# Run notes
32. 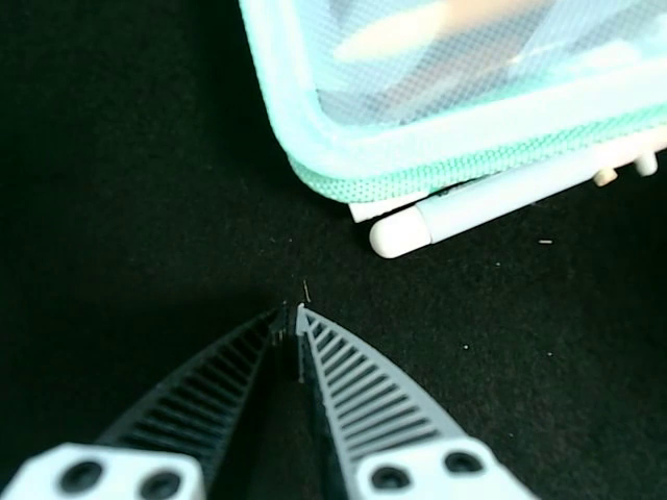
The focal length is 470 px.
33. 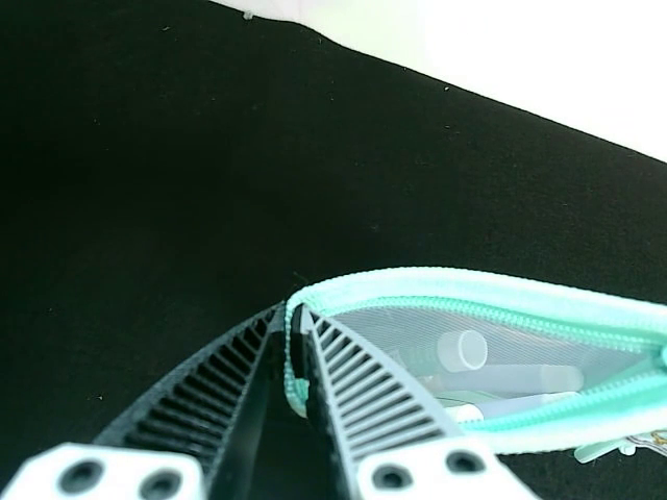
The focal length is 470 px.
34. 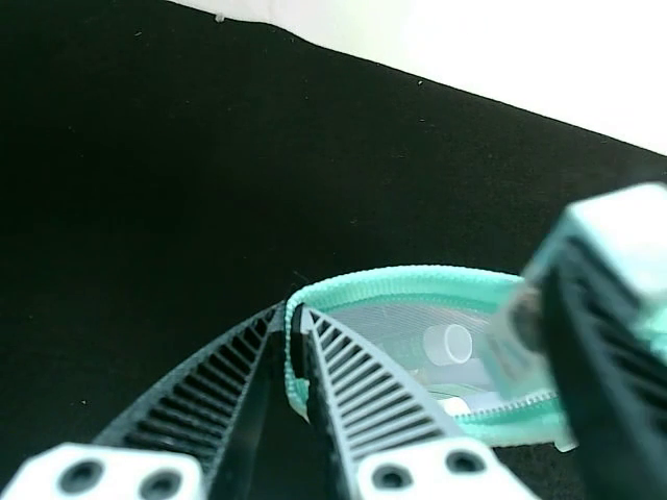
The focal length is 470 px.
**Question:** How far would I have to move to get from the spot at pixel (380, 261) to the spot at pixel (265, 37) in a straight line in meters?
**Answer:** 0.164 metres

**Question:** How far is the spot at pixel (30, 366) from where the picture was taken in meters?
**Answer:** 0.259 metres

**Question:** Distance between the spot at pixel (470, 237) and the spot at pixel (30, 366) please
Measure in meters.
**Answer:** 0.263 metres

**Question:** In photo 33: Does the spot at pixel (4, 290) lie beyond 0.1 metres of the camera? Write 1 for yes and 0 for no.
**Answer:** 1

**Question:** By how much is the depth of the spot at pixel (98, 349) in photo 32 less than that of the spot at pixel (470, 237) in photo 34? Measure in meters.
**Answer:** 0.135 metres

